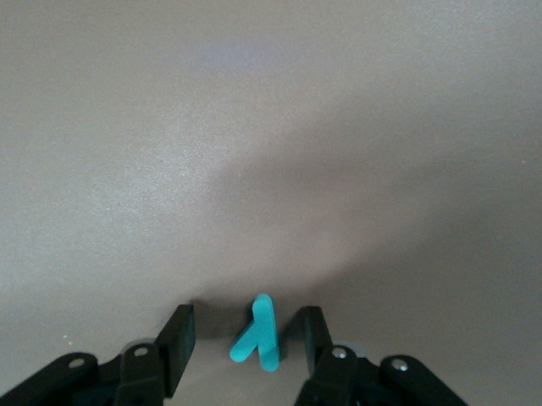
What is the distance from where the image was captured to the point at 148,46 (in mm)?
150

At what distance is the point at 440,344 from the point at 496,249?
0.052 metres

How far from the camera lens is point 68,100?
155 mm

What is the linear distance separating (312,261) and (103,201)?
0.105 metres

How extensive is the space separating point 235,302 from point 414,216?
9.4 centimetres

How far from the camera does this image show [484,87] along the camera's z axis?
0.143 m

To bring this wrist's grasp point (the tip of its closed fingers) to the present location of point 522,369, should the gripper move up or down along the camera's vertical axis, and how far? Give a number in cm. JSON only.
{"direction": "down", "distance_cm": 1.8}

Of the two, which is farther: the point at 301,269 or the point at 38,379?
the point at 301,269

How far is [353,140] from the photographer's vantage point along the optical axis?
0.487 feet

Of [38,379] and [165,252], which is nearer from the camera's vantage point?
[38,379]

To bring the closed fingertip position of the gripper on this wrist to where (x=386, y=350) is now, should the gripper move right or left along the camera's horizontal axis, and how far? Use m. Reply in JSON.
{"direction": "right", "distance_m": 0.065}

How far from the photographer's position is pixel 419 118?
5.73 inches

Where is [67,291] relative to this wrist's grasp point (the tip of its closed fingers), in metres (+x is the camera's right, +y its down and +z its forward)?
(-0.093, -0.016, 0.000)

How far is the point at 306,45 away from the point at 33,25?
128mm

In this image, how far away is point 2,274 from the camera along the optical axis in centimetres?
16.5

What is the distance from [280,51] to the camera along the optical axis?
0.481ft

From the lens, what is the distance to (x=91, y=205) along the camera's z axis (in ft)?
0.522

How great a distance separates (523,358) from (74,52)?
25.6 centimetres

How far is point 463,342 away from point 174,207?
0.152 meters

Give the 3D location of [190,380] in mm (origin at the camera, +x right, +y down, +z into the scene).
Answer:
(-42, 89, 165)

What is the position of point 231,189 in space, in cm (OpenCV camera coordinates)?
(-1.9, -0.7, 15.4)

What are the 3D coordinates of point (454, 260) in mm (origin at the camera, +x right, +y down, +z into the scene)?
(84, 26, 150)

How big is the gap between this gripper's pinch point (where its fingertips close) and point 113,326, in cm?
7.0

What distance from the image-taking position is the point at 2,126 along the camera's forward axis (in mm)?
158
